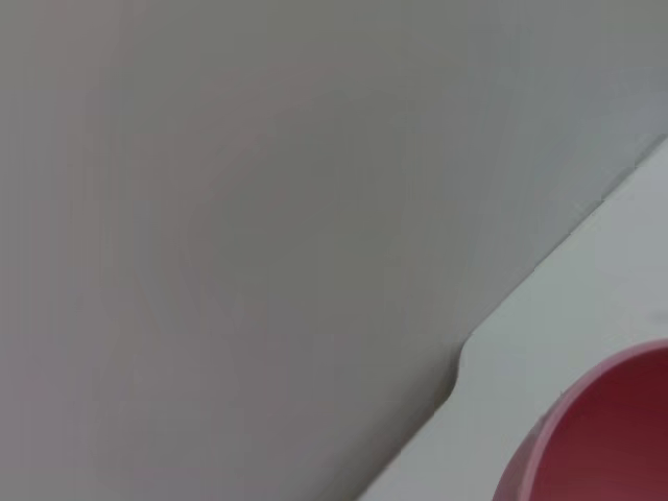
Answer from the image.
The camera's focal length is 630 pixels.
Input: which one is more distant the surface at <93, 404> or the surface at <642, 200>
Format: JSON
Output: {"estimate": "surface at <642, 200>"}
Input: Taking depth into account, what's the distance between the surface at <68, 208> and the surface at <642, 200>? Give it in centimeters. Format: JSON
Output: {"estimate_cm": 49.9}
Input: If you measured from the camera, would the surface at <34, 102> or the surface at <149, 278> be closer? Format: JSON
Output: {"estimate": "surface at <34, 102>"}
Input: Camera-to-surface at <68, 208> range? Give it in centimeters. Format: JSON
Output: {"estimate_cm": 26.4}
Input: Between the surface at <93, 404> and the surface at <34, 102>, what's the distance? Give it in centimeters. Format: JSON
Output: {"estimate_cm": 14.1}
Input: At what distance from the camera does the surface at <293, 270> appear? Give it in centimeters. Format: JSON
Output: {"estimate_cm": 36.3}
